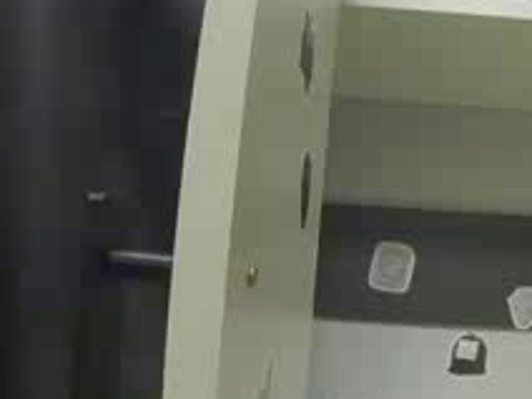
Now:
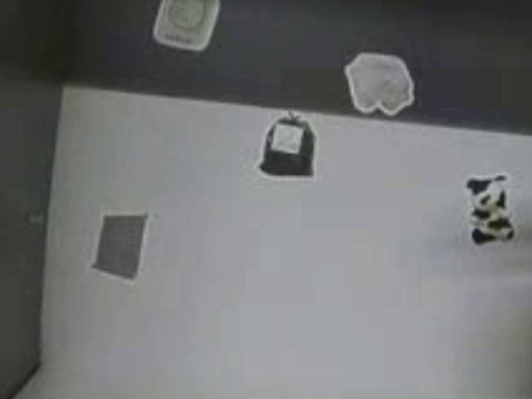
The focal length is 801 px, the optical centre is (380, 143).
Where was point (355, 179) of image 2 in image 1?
[516, 373]
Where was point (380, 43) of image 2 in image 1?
[531, 277]
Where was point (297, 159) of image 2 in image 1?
[474, 363]
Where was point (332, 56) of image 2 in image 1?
[497, 289]
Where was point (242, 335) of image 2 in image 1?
out of view
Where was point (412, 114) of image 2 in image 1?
out of view
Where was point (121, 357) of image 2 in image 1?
out of view
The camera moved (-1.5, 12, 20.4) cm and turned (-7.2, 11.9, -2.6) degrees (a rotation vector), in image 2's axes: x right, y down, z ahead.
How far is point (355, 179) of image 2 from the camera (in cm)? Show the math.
Match in image 1: (516, 373)
Lens distortion: too large to triangulate
Estimated depth ≈ 50.8 cm
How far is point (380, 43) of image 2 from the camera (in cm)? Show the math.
Match in image 1: (531, 277)
Lens distortion: too large to triangulate
Estimated depth ≈ 51.3 cm
